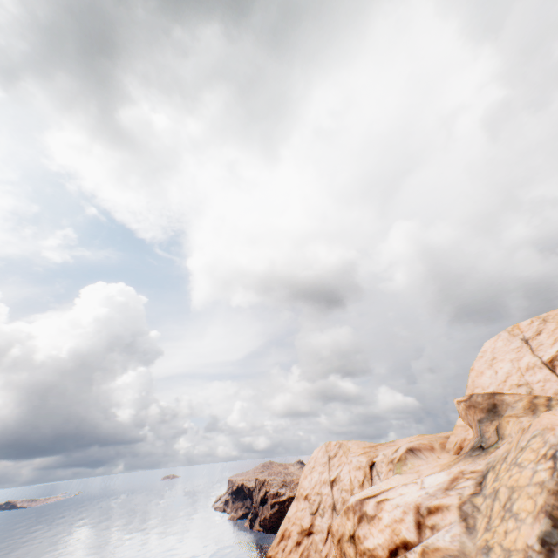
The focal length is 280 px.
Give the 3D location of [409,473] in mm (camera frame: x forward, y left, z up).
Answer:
(32125, -15008, -22437)

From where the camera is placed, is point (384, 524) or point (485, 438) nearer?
point (384, 524)

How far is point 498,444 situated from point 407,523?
16.3 m

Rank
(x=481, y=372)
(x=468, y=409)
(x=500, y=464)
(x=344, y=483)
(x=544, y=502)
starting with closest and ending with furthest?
(x=544, y=502) < (x=500, y=464) < (x=468, y=409) < (x=481, y=372) < (x=344, y=483)

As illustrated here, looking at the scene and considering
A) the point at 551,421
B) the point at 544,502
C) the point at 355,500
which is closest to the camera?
the point at 544,502

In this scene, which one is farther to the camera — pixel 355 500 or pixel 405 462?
pixel 405 462

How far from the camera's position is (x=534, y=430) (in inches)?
552

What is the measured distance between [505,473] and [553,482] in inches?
123

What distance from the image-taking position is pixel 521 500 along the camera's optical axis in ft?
39.0

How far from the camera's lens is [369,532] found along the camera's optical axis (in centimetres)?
1798

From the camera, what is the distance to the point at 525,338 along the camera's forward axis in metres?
34.2

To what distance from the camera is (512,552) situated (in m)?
11.0

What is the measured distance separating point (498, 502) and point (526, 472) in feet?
6.83

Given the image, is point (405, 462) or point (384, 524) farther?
point (405, 462)

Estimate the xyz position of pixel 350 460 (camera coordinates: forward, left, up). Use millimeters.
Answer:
(44219, -11400, -28811)

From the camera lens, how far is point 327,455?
54375 mm

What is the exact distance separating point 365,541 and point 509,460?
10.4m

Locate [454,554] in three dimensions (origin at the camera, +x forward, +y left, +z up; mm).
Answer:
(13102, -8250, -12917)

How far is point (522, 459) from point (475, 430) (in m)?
23.2

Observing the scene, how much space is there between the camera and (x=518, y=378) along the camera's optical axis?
31.8 m

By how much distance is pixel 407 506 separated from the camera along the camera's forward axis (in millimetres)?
16844

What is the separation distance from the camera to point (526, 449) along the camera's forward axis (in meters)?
13.5

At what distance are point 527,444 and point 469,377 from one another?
28.1 m
